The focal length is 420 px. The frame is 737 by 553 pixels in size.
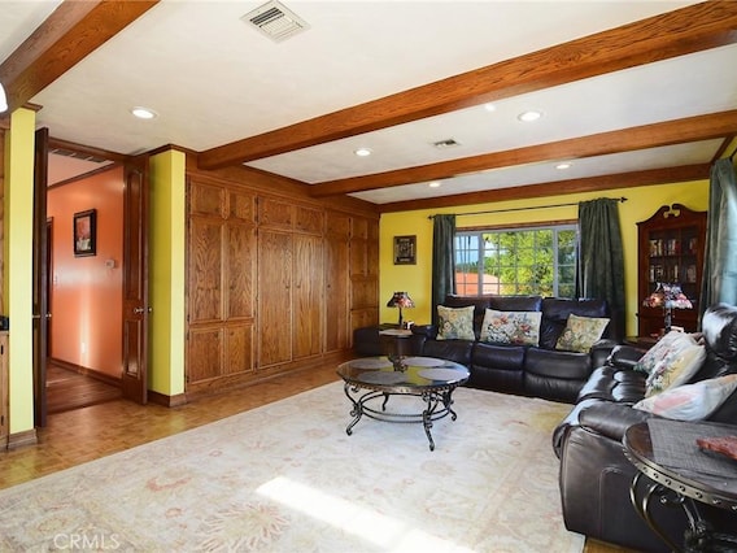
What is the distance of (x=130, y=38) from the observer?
217cm

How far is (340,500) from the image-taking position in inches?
88.5

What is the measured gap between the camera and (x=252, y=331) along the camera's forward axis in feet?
15.9

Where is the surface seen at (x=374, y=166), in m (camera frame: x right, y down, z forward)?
(0.07, -1.23, 4.71)

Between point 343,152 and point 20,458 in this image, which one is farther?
point 343,152

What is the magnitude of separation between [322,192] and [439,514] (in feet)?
13.8

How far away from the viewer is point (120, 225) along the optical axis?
456 centimetres

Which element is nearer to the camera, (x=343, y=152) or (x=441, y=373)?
(x=441, y=373)

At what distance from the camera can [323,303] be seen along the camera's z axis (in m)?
5.92

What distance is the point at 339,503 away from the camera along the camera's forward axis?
7.29 feet

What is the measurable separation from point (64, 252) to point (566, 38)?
606cm

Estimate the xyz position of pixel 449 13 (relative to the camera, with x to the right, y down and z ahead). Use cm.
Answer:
(38, -124, 197)

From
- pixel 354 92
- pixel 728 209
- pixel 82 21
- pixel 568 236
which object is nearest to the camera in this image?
pixel 82 21

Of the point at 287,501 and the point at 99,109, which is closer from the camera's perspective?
the point at 287,501

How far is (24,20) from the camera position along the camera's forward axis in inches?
80.5

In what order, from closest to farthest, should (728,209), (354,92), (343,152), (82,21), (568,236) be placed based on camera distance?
(82,21) → (354,92) → (728,209) → (343,152) → (568,236)

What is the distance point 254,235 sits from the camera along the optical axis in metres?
4.89

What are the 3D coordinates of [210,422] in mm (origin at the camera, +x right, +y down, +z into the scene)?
(-1310, 1215, 3503)

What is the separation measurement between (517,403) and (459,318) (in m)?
1.33

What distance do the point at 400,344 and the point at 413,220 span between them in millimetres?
2363

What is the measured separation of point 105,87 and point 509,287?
5.09m

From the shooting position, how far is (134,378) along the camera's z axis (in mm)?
4186

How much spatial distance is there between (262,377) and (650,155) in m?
4.77
